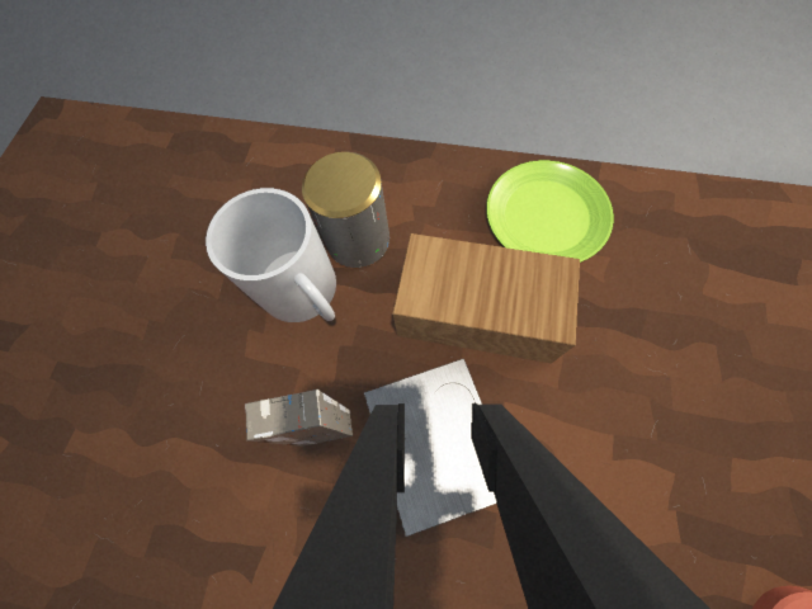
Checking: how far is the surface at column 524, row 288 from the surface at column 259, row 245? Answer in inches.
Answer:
approx. 10.7 inches
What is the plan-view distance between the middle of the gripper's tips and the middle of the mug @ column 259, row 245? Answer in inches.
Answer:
approx. 8.8 inches
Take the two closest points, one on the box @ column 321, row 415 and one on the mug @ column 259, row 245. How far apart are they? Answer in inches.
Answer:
approx. 3.1 inches
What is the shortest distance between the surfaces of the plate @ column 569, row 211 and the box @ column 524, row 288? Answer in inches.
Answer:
approx. 0.8 inches
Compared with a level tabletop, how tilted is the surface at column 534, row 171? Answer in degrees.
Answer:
approx. 26°
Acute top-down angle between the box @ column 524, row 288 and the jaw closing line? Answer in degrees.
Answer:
approx. 12°
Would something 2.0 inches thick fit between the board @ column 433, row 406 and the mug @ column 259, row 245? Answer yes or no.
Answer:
yes
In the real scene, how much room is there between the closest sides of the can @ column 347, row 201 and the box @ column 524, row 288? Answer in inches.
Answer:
approx. 1.4 inches
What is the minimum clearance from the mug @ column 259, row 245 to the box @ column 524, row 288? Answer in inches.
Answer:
approx. 2.3 inches
